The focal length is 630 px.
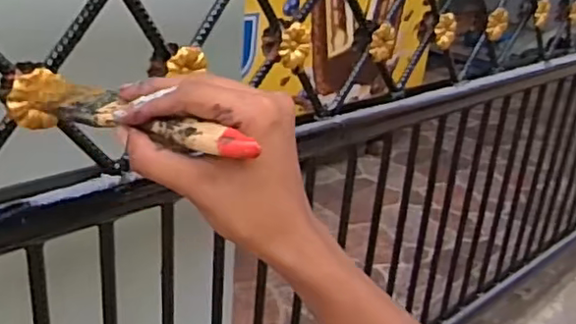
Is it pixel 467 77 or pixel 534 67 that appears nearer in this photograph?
pixel 467 77

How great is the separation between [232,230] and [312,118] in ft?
1.038

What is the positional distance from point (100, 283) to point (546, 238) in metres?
1.104

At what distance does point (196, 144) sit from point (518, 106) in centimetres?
223.2

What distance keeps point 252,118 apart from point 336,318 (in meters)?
0.134

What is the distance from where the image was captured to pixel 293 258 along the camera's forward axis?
0.370 m

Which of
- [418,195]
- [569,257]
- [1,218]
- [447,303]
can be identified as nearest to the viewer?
[1,218]

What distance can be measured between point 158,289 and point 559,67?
0.741 meters

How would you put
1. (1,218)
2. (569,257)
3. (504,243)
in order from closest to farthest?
(1,218), (504,243), (569,257)

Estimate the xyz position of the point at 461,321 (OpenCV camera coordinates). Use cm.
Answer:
(32.2, 29.7, 116.7)

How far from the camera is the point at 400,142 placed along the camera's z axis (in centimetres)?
237.8

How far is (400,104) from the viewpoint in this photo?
0.743 m

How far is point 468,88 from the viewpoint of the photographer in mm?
837

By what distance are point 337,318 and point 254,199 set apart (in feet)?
0.303

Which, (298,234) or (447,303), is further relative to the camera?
(447,303)

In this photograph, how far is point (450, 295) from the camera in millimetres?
1153

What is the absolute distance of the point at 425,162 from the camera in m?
2.270

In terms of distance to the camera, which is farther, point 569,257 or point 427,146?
point 427,146

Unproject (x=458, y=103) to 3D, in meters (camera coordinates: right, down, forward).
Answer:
(0.229, -0.078, 0.841)

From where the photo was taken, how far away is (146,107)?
0.359m

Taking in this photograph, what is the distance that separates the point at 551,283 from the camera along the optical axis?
5.112ft

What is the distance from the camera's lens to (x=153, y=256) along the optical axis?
0.598m

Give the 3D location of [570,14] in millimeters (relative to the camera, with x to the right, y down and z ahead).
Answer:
(467, -245, 1030)
